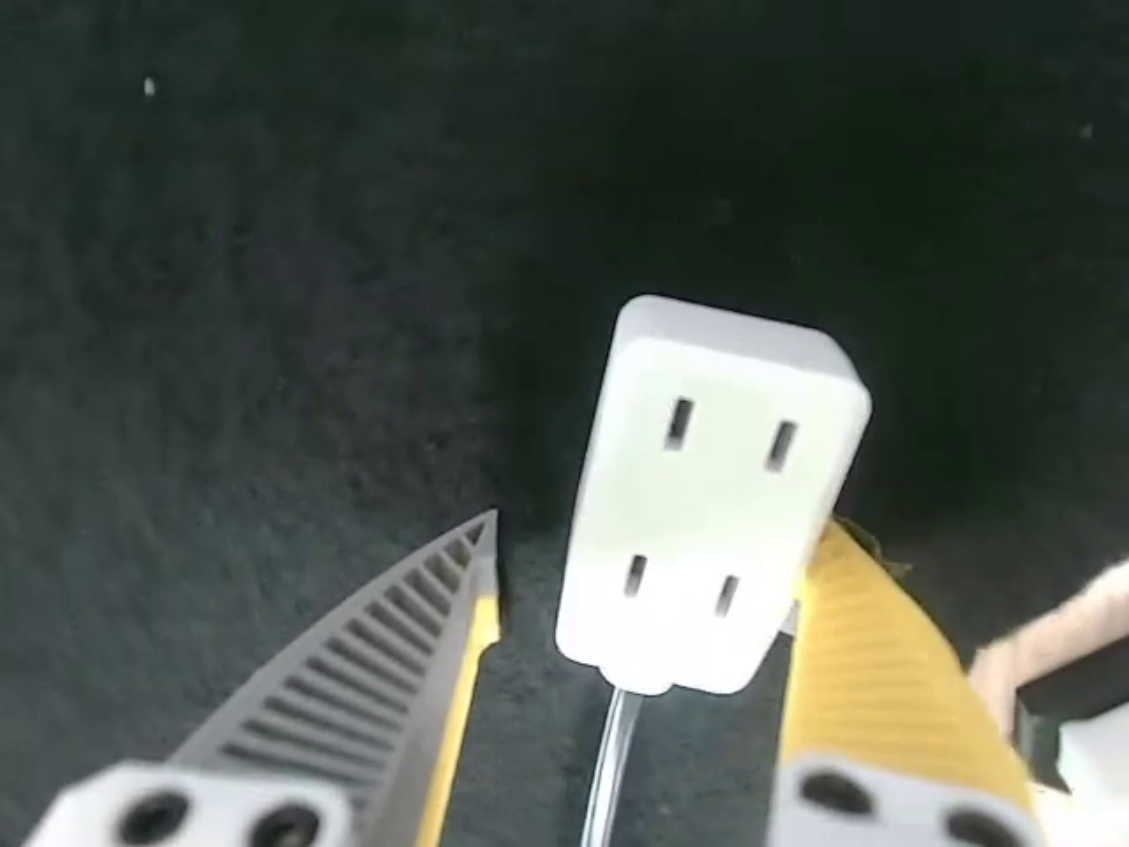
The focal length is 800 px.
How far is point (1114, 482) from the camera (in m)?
0.118
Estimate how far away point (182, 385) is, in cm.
13.4
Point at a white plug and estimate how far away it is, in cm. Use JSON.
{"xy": [731, 415], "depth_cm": 9.7}
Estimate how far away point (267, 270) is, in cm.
12.4
